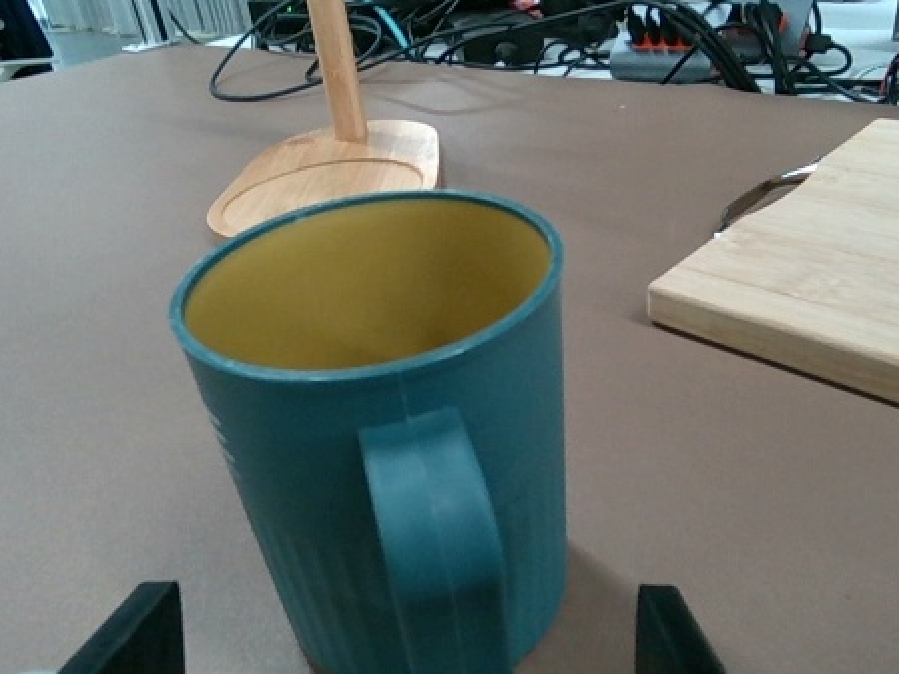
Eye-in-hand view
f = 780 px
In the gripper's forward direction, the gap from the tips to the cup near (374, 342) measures 54 mm.
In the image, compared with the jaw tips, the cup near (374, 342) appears higher.
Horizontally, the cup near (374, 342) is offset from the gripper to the left.
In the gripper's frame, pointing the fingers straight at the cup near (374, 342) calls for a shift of 13 mm left and 56 mm up.
